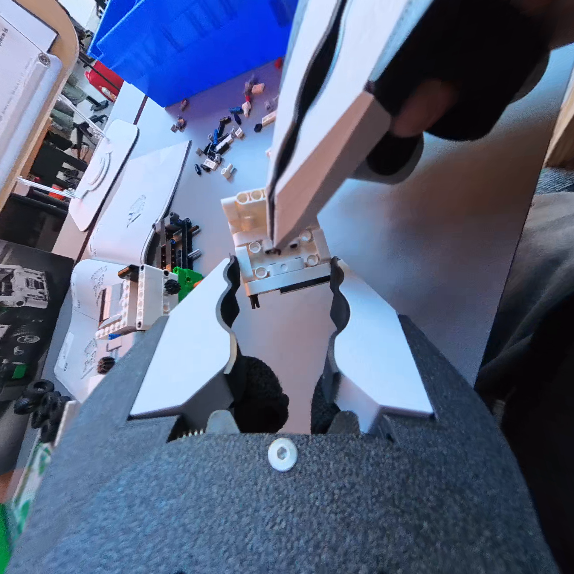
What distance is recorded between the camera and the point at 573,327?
124mm

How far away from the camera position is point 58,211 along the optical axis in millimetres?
1103

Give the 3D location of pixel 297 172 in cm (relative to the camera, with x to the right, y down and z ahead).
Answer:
(0.4, -4.3, 8.9)

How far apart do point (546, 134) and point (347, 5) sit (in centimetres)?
13.8

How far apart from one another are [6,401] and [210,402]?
0.540 meters

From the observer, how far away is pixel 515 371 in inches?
8.24

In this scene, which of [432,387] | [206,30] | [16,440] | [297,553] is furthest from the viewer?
[16,440]

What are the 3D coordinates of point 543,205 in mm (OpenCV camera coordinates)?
(286, -91, 269)

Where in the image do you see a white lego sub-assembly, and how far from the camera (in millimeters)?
(279,261), 148 millimeters

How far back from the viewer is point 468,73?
7.0 cm

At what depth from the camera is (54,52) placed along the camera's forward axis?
13.07 inches

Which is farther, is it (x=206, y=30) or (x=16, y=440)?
(x=16, y=440)

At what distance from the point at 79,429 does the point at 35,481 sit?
47.5 centimetres

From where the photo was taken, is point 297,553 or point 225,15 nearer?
point 297,553

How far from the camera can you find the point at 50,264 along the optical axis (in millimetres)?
426

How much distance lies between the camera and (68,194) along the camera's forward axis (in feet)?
1.581

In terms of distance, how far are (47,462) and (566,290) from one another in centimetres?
62.8

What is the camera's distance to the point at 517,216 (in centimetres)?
13.2

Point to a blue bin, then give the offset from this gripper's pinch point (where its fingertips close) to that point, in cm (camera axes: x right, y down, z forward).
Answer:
(192,40), offset (-10.9, -27.0, 12.5)
